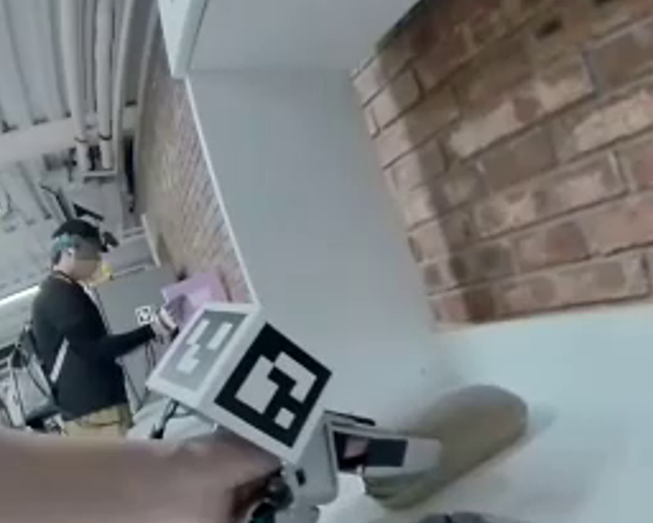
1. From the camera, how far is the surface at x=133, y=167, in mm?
3403 mm.
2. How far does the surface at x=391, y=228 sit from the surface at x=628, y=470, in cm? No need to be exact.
43 cm.
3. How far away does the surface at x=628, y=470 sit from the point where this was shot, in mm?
190 mm.
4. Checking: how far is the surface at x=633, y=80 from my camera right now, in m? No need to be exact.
0.30 m.
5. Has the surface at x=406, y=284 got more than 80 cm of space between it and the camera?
No.
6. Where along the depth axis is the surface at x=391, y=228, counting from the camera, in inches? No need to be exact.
22 in.
